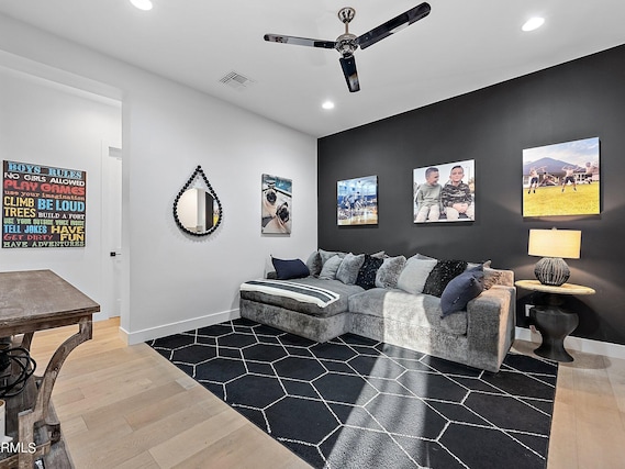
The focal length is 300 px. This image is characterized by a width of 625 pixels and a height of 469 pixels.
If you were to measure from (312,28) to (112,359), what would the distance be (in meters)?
3.40

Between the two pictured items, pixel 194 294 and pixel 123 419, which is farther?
pixel 194 294

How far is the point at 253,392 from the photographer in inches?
86.4

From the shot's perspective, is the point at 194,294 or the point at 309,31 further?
the point at 194,294

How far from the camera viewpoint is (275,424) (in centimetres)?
184

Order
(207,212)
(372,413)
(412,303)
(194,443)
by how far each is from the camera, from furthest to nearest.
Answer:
(207,212) > (412,303) > (372,413) > (194,443)

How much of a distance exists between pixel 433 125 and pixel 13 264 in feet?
17.1

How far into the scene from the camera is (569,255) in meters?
2.69

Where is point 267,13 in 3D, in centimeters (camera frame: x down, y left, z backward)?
(-176, 36, -241)

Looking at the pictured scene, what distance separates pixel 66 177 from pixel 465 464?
15.3 ft

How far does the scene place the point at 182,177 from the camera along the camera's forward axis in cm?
352

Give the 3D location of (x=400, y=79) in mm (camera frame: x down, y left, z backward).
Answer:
(-1728, -979, -3397)

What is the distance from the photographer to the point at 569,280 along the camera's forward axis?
3084 mm

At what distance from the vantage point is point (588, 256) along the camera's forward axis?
2.99m

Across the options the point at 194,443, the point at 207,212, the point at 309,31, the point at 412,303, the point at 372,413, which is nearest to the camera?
the point at 194,443

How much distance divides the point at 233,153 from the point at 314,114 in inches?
51.1

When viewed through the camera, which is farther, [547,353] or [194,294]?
[194,294]

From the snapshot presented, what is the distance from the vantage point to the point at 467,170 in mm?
3710

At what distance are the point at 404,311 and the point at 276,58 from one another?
2.84m

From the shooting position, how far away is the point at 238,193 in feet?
13.5

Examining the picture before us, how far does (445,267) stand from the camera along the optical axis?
343 centimetres

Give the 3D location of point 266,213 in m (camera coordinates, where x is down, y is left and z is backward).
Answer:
(-0.31, 0.68, -4.48)

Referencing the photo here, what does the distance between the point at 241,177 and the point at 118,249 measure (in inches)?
76.6
